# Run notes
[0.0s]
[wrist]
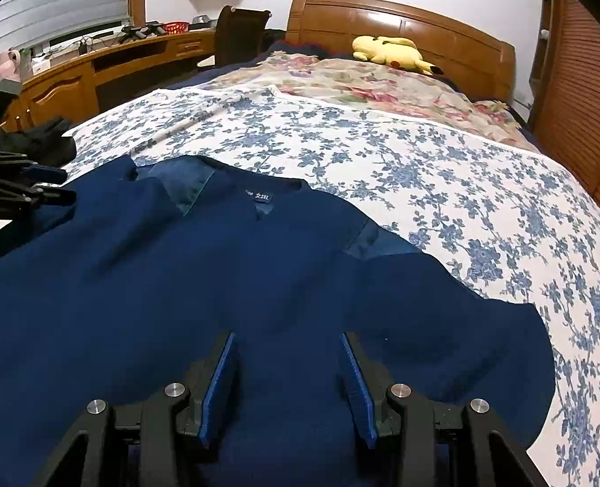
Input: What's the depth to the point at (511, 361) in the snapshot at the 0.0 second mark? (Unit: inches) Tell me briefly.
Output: Depth: 4.9 inches.
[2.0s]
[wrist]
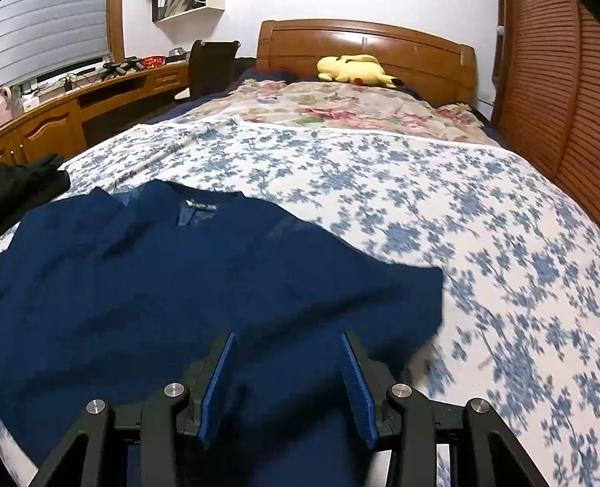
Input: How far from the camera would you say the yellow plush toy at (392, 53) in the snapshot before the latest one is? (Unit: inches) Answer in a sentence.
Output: It's about 44.0 inches away.
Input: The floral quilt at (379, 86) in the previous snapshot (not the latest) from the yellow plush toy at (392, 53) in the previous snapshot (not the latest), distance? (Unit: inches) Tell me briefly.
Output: Around 18.0 inches.
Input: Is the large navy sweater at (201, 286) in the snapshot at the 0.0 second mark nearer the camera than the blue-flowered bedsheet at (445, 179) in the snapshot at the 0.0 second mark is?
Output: Yes.
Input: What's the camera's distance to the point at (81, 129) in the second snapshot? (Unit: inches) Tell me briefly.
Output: Roughly 37.1 inches from the viewpoint.
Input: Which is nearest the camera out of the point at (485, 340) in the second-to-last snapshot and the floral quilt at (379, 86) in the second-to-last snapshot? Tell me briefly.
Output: The point at (485, 340) in the second-to-last snapshot, it seems.
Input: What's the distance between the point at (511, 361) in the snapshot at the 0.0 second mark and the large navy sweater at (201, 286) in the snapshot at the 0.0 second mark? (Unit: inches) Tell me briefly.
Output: Best guess: 7.9 inches.
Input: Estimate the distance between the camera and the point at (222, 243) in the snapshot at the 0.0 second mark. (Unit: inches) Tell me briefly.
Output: About 7.4 inches.
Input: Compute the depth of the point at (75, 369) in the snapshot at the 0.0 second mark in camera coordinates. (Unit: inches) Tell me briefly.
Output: About 4.1 inches.
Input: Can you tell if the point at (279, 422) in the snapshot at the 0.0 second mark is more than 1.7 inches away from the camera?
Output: Yes.
